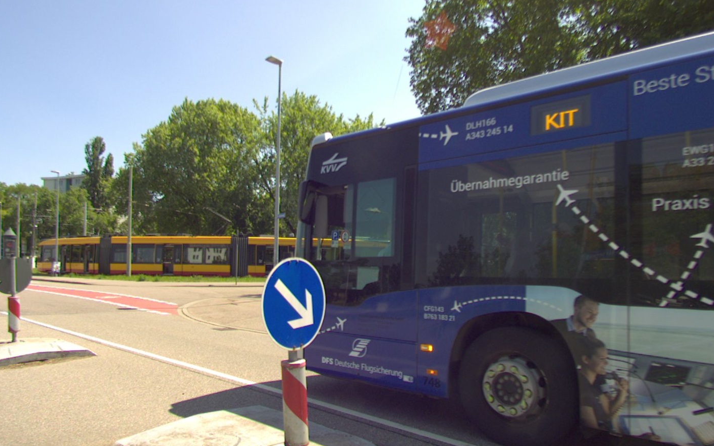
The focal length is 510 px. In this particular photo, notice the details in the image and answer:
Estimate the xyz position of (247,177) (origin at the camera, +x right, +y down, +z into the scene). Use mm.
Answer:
(-11143, -4432, 51054)

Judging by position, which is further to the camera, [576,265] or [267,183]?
[267,183]

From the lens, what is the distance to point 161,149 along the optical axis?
170 ft

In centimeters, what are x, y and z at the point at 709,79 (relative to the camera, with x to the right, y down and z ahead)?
(227, -90, 349)

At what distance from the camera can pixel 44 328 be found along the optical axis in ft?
34.4

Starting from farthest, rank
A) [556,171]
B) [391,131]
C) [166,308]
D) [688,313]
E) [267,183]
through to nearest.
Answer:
1. [267,183]
2. [166,308]
3. [391,131]
4. [556,171]
5. [688,313]

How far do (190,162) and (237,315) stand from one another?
131 feet

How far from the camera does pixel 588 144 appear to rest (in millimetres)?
3897

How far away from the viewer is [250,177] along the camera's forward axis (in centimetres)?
5156

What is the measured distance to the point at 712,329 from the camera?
10.8 ft

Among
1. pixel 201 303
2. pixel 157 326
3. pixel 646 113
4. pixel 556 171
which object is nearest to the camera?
pixel 646 113

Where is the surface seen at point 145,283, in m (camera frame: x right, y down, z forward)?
(-13.86, 3.85, 32.27)

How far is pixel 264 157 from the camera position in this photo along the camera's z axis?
56.9 metres

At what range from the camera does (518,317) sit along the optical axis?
13.2 ft

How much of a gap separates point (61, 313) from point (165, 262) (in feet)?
87.3

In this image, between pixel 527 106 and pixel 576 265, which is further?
pixel 527 106

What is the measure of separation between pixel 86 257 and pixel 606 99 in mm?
45455

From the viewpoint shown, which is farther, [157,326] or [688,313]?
[157,326]

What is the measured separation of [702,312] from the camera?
10.9 ft

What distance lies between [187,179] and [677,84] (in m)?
51.0

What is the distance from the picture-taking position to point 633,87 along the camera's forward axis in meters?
3.76

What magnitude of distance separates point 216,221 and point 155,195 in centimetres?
1363

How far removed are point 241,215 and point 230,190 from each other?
21.9ft
